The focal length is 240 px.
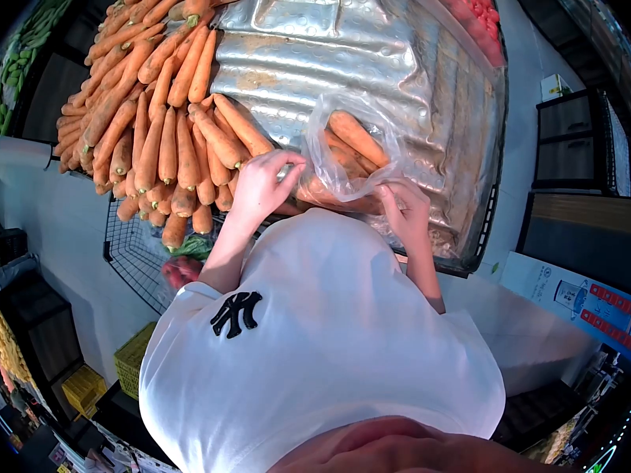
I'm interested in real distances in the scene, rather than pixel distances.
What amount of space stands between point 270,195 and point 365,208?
0.843ft

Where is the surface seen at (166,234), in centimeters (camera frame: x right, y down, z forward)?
(-33.8, -0.5, 47.8)

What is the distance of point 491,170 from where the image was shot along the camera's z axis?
1.937ft

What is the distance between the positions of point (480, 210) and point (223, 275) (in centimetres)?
72.6

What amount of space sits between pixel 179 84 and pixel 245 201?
1.137 feet

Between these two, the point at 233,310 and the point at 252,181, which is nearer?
the point at 233,310

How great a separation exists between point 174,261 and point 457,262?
113.0cm

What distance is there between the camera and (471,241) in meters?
0.649

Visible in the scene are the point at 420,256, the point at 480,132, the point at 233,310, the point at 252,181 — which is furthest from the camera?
the point at 480,132

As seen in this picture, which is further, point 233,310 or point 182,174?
point 182,174

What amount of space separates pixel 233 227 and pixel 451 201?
0.528m

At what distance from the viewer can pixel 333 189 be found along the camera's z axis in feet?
1.254

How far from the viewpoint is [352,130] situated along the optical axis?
44.5 centimetres

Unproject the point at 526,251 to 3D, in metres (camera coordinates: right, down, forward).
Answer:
(1.826, 0.136, 1.507)

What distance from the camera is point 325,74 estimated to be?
0.415m

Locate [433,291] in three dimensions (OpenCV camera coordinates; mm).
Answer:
(224, 104, 414)

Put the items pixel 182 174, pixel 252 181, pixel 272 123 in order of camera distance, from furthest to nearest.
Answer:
pixel 272 123
pixel 182 174
pixel 252 181

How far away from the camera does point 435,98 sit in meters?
0.434

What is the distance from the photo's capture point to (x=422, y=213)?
34.1 centimetres

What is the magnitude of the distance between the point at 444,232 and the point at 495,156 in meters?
0.315

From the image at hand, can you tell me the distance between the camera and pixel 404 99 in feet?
1.403

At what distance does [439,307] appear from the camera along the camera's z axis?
42.4 centimetres

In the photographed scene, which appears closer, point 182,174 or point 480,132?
point 182,174
